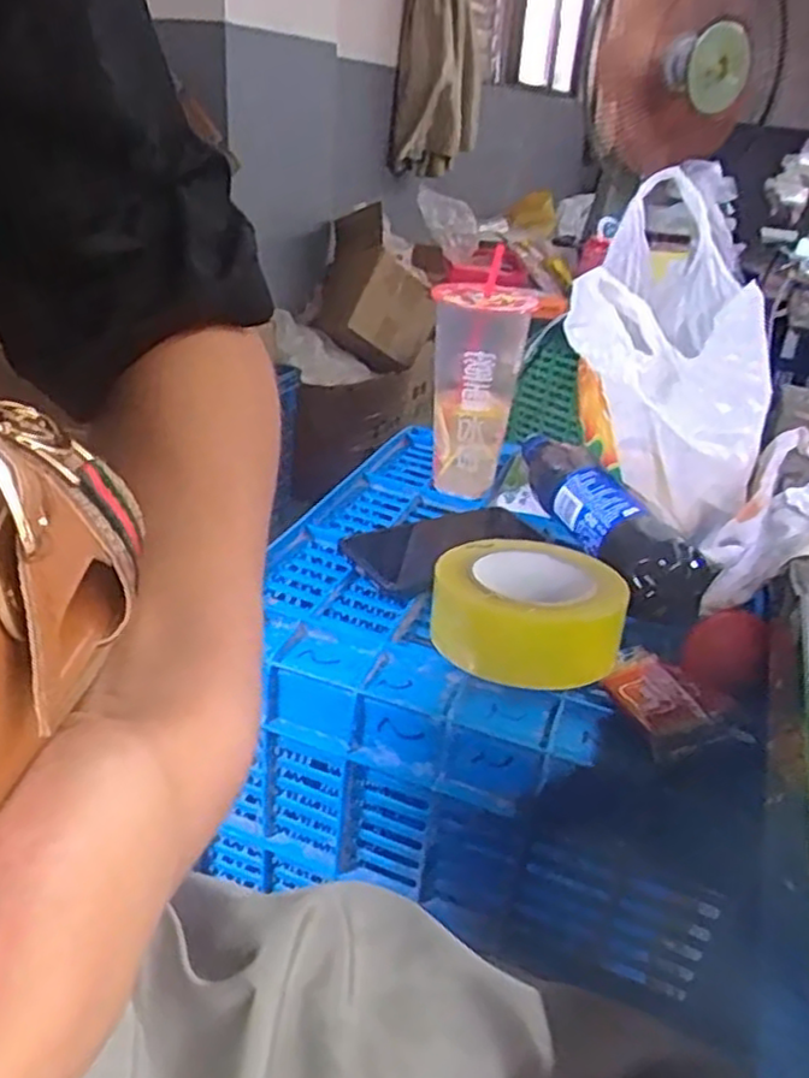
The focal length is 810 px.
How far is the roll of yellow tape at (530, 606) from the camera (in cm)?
52.9
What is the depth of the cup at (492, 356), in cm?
71.7
